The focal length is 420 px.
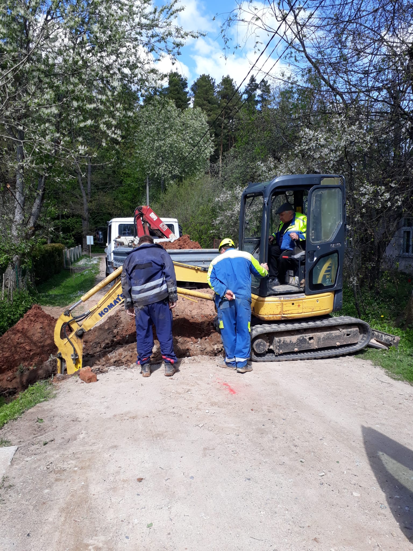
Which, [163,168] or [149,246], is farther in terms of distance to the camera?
[163,168]

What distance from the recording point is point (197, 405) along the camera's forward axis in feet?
16.0

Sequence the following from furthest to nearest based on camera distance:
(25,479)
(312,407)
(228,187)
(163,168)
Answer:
(163,168), (228,187), (312,407), (25,479)

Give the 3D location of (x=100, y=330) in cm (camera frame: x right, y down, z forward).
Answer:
(-183, 95, 730)

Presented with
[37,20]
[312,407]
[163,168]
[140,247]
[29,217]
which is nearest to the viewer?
[312,407]

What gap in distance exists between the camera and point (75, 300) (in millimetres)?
13453

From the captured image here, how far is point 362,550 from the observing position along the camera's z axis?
9.16ft

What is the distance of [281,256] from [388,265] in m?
4.79

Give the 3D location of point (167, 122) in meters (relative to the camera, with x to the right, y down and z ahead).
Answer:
(-3.29, -12.88, 35.44)

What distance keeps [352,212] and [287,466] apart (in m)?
6.51

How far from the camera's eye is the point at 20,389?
259 inches

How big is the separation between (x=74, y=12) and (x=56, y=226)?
22.6ft

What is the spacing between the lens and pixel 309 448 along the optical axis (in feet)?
13.1

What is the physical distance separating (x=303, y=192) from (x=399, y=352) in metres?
3.10

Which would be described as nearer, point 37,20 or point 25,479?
point 25,479

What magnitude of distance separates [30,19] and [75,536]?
11232 millimetres

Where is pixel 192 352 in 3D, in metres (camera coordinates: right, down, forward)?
(-0.22, 1.23, 6.77)

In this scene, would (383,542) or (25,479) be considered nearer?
(383,542)

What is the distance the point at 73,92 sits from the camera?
11406mm

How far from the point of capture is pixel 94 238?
4278 centimetres

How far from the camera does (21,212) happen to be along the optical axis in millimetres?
12289

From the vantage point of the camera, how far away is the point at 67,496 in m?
3.31

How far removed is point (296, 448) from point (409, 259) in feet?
42.1
